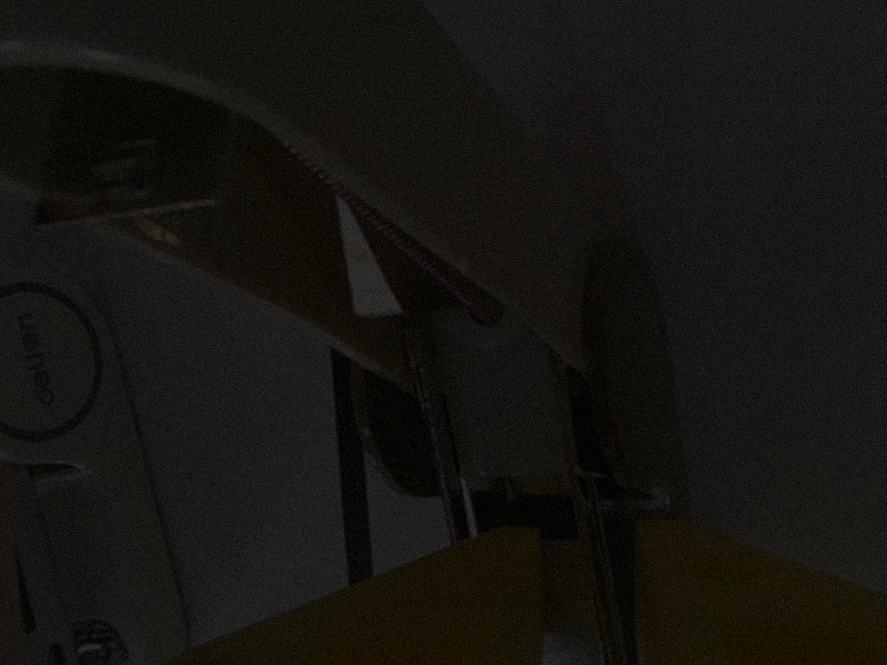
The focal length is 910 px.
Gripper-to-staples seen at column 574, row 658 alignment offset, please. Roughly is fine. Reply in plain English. Correction is 0 cm to the left and 1 cm down.
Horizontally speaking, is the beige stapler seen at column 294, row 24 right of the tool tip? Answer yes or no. No.
